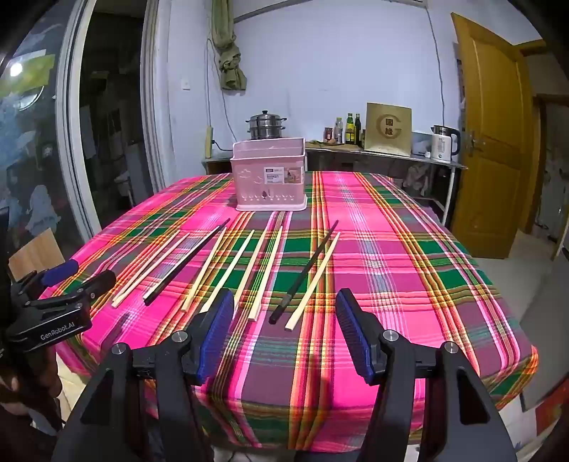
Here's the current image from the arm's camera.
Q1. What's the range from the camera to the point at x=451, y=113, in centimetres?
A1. 115.4 cm

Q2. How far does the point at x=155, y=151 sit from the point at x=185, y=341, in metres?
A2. 1.471 m

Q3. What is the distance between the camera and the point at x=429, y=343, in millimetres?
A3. 149 mm

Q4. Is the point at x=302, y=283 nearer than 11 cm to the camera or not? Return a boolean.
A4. False

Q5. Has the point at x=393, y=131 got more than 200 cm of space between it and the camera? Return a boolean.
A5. False

